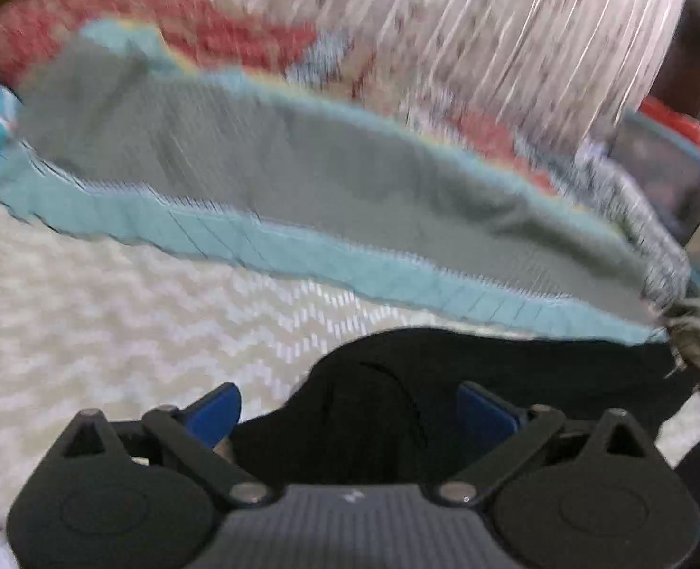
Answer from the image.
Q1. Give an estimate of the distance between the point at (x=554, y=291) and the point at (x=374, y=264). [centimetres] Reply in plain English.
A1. 32.2 cm

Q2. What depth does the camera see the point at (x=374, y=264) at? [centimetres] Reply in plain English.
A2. It's roughly 39.3 cm from the lens.

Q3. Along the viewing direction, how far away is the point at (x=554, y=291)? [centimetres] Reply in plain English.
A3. 50.2 cm from the camera.

